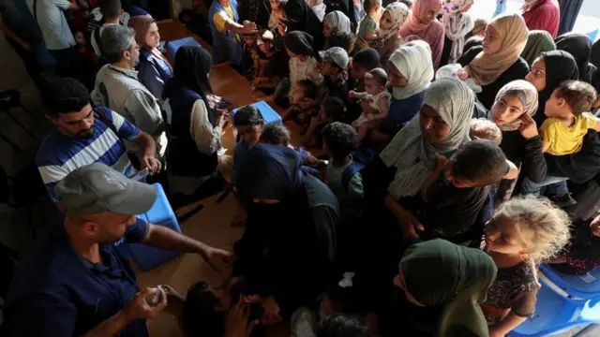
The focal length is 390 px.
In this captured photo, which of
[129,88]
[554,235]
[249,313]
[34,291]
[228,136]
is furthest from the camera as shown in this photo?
[228,136]

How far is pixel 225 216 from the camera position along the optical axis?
2.71 meters

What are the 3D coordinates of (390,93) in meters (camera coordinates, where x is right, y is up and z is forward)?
(0.64, 0.53, 2.77)

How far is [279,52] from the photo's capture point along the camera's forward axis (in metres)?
4.07

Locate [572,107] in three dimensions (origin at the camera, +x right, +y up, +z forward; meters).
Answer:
(1.56, 0.35, 2.26)

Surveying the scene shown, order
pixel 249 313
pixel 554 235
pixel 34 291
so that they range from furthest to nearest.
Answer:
1. pixel 249 313
2. pixel 554 235
3. pixel 34 291

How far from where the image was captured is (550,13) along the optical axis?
335 cm

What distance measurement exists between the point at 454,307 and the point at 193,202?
195cm

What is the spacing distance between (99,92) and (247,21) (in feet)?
7.04

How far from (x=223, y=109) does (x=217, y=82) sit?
137 centimetres

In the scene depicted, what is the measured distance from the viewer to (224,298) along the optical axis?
6.69 ft

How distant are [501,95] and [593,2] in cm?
469

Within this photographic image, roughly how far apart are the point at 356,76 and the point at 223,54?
2.06 metres

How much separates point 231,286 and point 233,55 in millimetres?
3117

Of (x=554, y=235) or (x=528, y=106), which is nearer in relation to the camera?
(x=554, y=235)

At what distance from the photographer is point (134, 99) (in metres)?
2.48

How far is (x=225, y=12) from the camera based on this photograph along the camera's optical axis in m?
4.20

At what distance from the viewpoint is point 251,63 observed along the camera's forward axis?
4477 millimetres

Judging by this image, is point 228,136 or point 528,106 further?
point 228,136

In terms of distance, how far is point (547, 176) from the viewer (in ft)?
8.01

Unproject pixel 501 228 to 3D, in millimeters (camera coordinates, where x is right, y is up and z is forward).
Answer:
(842, -253, 1646)

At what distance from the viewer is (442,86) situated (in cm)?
176

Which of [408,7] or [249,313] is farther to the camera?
[408,7]
